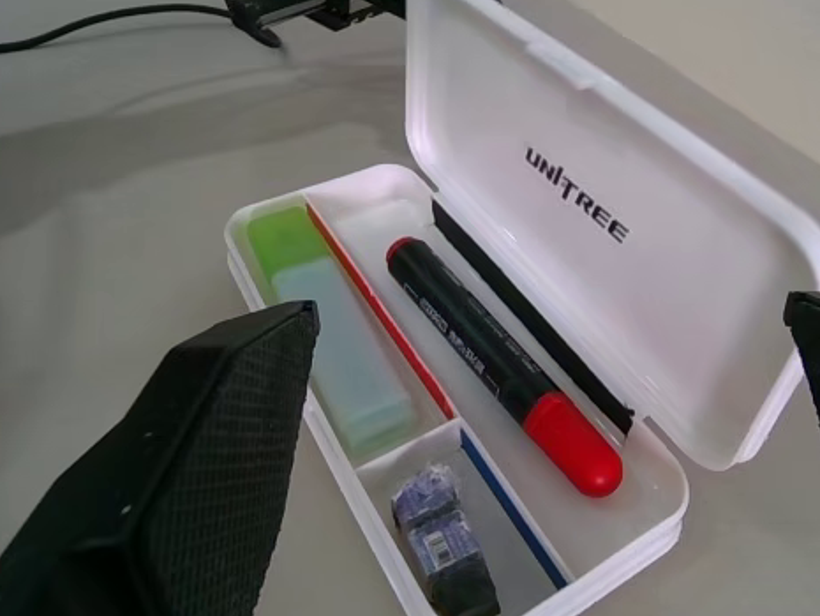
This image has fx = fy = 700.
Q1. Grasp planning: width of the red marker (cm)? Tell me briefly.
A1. Approximately 1.8 cm.

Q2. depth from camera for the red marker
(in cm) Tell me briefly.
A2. Roughly 24.3 cm from the viewpoint.

